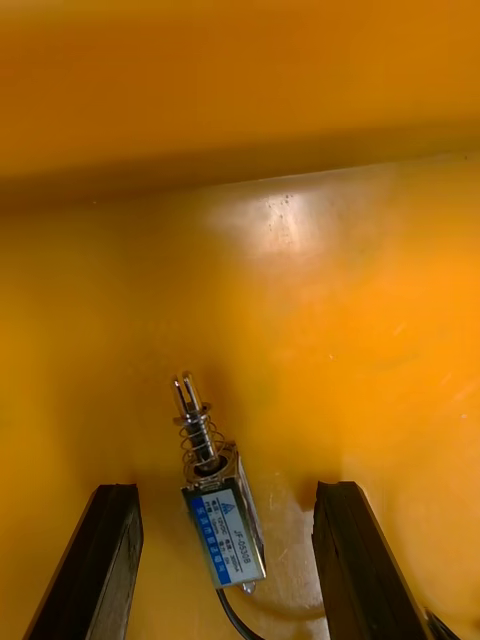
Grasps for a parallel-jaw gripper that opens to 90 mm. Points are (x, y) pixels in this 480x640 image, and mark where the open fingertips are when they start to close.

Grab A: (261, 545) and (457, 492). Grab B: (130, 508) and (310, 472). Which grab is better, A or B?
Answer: B

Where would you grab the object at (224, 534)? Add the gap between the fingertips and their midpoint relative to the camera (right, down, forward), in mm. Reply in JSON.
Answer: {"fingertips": [[143, 481], [283, 449]], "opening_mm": 37, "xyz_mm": [-4, 40, 100]}

